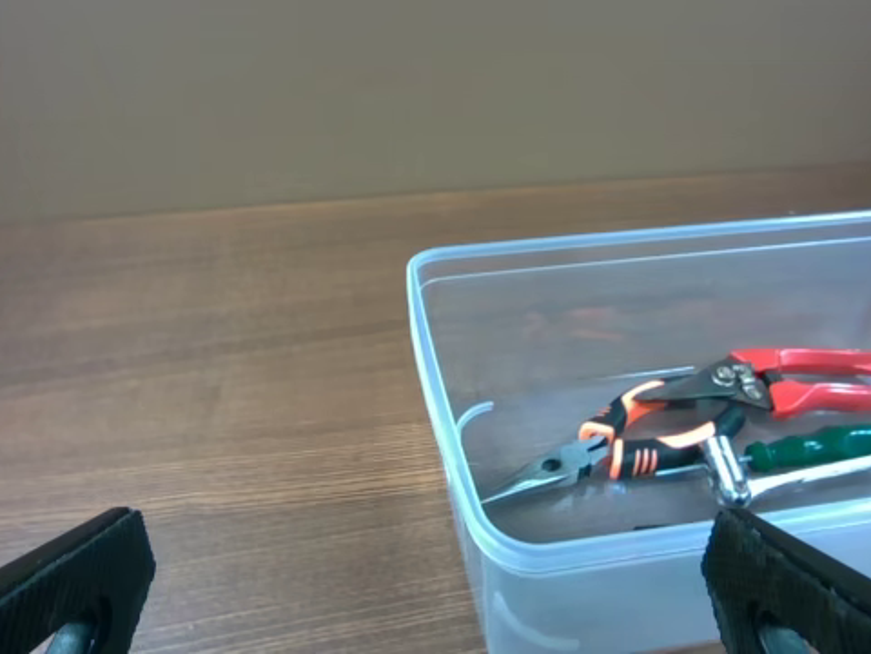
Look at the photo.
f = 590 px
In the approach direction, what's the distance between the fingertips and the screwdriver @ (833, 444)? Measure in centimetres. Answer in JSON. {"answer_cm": 17.3}
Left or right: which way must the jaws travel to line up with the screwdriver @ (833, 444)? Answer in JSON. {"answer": "right"}
